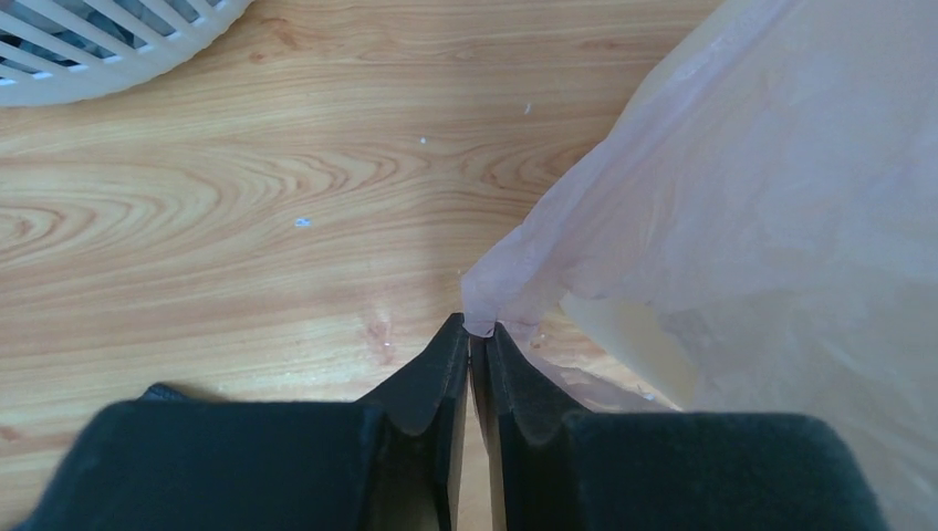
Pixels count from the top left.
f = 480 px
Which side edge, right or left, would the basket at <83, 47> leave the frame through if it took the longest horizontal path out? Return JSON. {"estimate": "right"}
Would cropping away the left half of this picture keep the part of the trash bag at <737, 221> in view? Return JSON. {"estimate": "yes"}
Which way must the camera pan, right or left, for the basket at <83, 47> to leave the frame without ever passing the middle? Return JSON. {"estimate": "right"}
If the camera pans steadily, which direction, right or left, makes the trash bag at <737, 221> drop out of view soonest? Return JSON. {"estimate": "left"}
